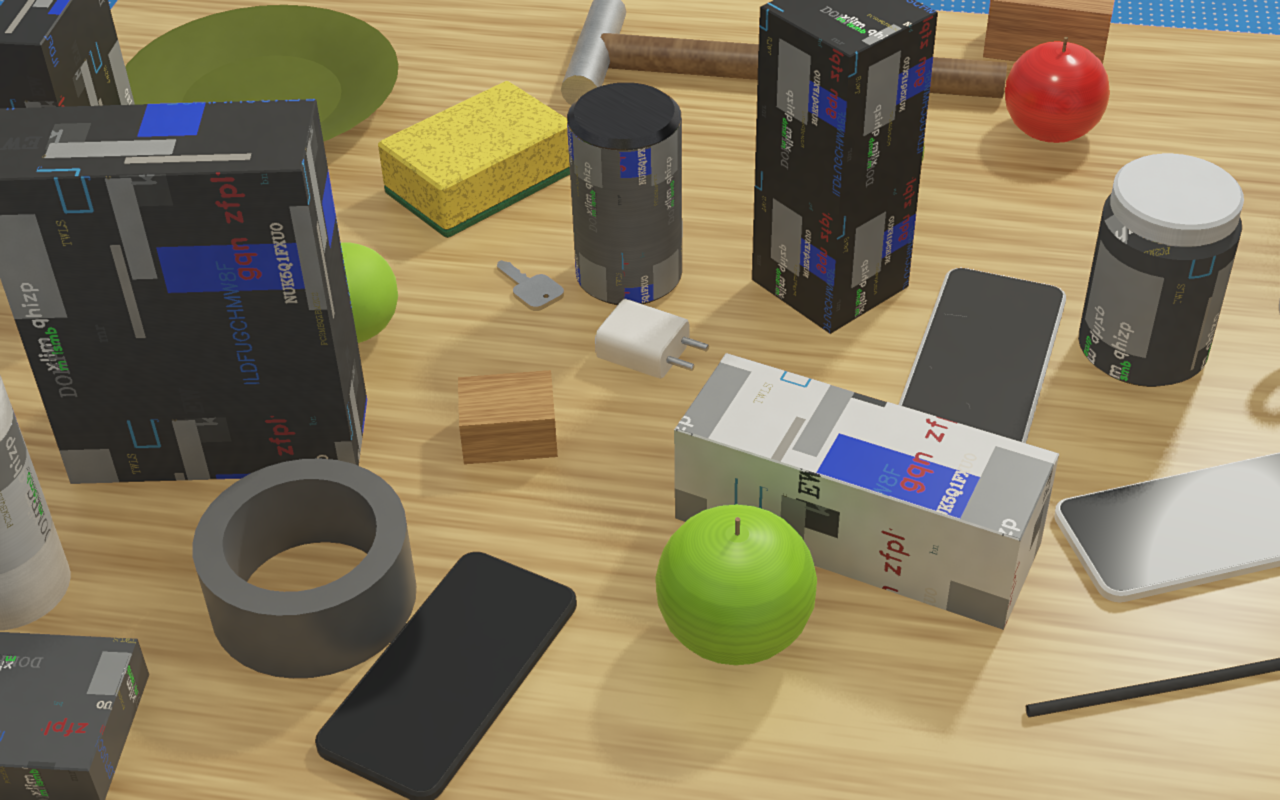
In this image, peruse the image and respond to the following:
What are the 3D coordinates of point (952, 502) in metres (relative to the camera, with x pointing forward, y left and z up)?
(0.855, -0.151, -0.050)

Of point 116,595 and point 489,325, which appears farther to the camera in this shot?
point 489,325

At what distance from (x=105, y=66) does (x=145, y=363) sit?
221 mm

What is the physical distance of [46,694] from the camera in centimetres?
82.8

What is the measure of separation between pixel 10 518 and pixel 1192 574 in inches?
23.13

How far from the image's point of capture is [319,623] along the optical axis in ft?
2.767

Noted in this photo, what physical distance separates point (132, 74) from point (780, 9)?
1.701 feet

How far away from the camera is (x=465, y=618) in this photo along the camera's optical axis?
0.884 metres

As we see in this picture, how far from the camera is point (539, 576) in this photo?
90.4 cm

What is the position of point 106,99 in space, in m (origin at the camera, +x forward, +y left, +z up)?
(1.036, 0.313, 0.176)

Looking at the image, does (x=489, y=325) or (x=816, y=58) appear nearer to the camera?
(x=816, y=58)

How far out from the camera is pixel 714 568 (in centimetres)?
82.6

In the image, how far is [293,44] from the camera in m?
1.286

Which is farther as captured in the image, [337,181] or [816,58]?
[337,181]

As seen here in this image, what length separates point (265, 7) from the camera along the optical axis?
130.0 cm

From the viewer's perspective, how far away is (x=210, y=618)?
0.881m

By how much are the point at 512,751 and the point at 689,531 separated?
13.4 cm
